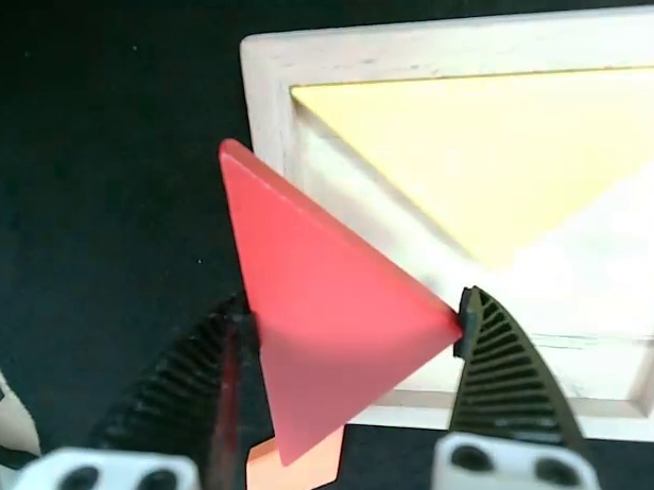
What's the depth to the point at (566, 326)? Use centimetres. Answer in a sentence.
From where the picture was taken, the point at (566, 326) is about 14.8 cm away.
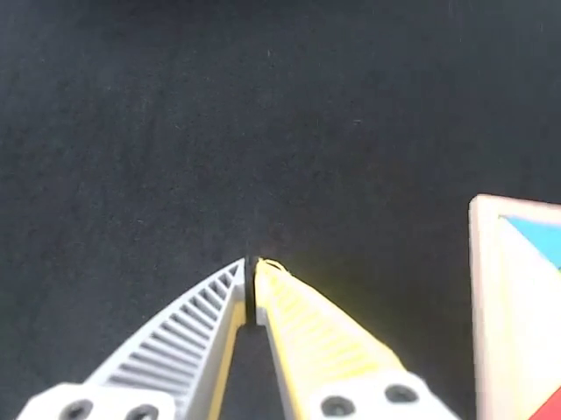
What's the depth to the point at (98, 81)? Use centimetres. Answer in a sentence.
From where the picture was taken, the point at (98, 81) is about 23.6 cm away.
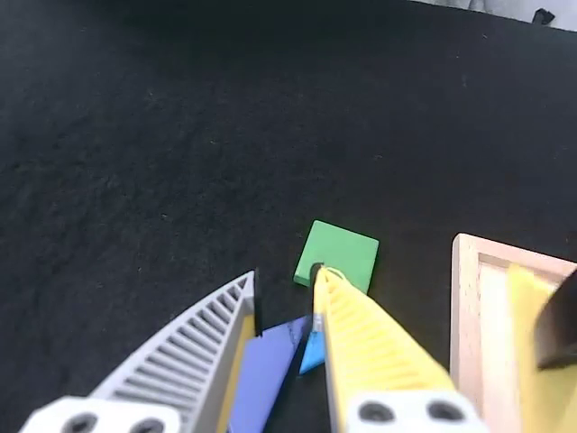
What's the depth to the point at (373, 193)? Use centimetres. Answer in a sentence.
From where the picture was taken, the point at (373, 193) is about 23.6 cm away.
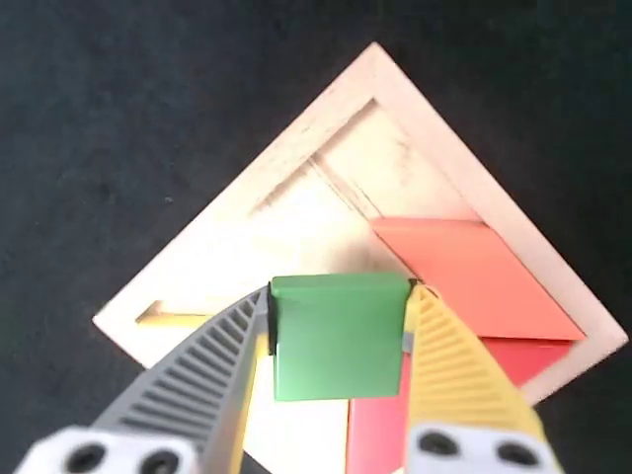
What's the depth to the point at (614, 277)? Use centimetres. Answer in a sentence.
From where the picture was taken, the point at (614, 277) is about 13.5 cm away.
